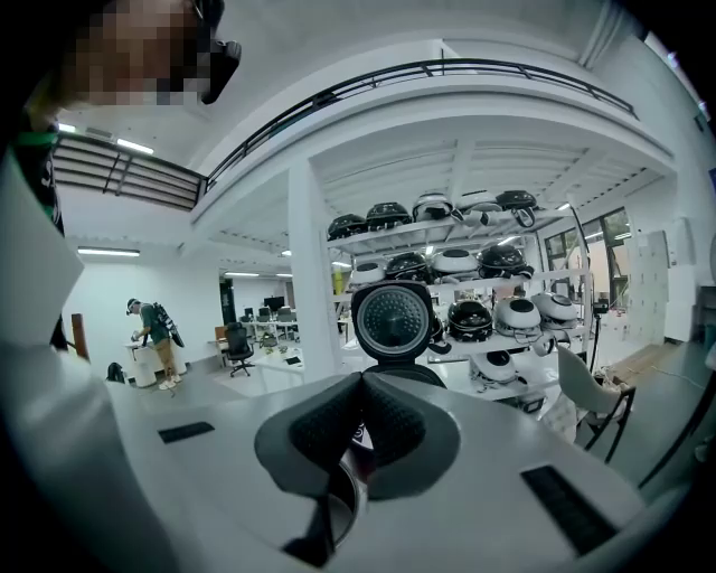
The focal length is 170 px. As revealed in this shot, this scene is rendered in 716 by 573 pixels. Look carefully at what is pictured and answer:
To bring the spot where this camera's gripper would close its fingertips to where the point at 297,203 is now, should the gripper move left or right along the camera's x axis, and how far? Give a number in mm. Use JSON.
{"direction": "left", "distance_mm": 527}

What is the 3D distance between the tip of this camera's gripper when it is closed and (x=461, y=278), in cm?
111.4

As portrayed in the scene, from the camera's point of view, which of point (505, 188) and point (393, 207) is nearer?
point (393, 207)

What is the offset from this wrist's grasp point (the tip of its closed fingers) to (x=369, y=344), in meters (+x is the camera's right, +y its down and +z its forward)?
(0.034, 0.125, 0.469)

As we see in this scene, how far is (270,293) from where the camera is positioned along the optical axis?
626.4cm

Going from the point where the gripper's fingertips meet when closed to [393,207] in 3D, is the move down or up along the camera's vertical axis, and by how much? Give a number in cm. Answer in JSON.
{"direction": "up", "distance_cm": 65.2}

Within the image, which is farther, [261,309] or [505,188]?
[261,309]

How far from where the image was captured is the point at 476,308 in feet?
3.628

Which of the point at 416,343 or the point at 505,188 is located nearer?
the point at 416,343

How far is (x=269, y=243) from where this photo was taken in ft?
12.421

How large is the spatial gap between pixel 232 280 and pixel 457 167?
6993mm

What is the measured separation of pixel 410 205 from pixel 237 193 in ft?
8.702

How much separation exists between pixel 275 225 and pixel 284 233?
1.444 ft

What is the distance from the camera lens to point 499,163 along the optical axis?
1.533 metres

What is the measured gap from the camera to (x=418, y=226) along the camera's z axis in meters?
1.059

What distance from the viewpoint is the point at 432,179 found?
2033mm

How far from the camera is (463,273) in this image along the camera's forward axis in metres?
0.981

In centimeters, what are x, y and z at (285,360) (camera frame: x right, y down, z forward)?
(-90.3, 80.3, 182.5)

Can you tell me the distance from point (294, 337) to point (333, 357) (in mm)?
5434

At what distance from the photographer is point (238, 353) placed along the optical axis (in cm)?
329.7

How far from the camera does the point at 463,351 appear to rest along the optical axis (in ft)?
3.274

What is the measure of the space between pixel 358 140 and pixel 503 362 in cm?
209.0

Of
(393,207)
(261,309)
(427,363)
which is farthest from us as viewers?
(261,309)

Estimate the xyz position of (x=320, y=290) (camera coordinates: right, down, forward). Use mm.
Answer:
(-318, -20, 1268)

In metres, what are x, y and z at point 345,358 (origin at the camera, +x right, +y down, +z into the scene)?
(-0.140, 0.544, 1.344)

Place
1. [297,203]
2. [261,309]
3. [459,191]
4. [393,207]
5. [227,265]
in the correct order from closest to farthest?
[393,207]
[297,203]
[459,191]
[227,265]
[261,309]

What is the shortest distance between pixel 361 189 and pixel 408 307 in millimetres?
2293
